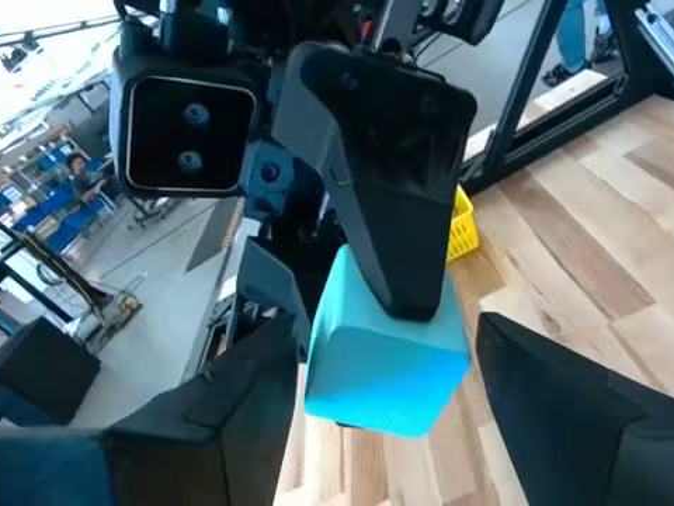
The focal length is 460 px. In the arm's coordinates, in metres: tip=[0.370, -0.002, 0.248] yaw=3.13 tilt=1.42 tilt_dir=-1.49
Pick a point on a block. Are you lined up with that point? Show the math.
Block: at (385, 352)
Going straight down, the gripper lands at: (394, 336)
Gap right in the image ~ 0.002 m
Gap up in the image ~ -0.015 m
Image right, in the arm's axes = (cos(yaw), sin(yaw)) = (cos(3.13), sin(3.13)) = (-1.000, 0.012)
Image up, in the arm's axes = (-sin(yaw), cos(yaw)) = (-0.012, -1.000)
Move = gap right * image right + gap up * image up = 0.002 * (-1.000, 0.012) + (-0.015) * (-0.012, -1.000) = (-0.002, 0.015) m
New position = tip + move = (0.370, -0.002) + (-0.002, 0.015) = (0.368, 0.013) m
Length of the move = sqrt((-0.002)**2 + 0.015**2) = 0.015 m
Lined up (within 0.02 m)? 0.015 < 0.02, so yes
